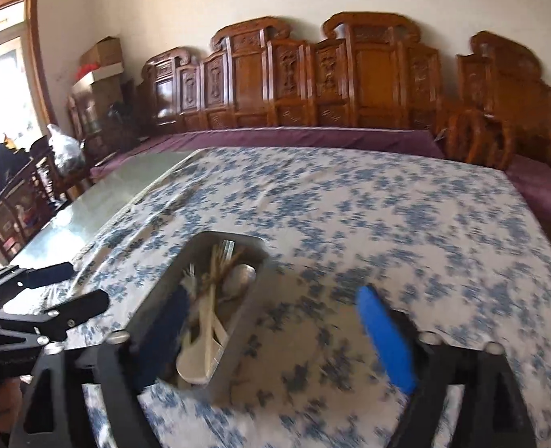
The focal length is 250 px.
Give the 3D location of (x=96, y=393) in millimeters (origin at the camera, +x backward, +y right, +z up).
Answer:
(-195, -224, -214)

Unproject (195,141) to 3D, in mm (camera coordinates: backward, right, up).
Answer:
(-1325, -463, 474)

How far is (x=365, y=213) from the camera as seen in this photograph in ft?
1.365

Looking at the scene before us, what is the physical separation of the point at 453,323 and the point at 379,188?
0.315 m

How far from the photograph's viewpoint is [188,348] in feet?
0.790

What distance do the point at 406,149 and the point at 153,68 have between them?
1.790 metres

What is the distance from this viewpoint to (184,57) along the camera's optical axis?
132.8 cm

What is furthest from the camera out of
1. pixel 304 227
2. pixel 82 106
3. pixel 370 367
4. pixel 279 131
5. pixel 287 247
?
pixel 82 106

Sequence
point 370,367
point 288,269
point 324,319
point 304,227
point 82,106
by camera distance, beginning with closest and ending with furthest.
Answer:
1. point 370,367
2. point 324,319
3. point 288,269
4. point 304,227
5. point 82,106

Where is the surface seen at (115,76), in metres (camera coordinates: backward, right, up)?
(-1.446, -1.295, 1.194)

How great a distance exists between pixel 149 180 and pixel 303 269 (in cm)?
57.3

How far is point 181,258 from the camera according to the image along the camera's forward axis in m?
0.318

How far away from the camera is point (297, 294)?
1.004ft

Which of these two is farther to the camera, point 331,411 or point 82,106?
point 82,106

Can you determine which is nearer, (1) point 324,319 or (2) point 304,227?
(1) point 324,319

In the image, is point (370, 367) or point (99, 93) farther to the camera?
point (99, 93)

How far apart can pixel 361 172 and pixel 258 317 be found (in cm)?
40.6

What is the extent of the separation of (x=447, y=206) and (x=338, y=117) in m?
0.938

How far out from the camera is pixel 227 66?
1275mm

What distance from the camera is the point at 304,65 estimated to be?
112.5cm

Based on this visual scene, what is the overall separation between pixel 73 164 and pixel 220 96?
1197 millimetres

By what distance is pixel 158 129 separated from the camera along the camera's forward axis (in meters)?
1.656

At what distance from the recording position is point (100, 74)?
1.289 metres
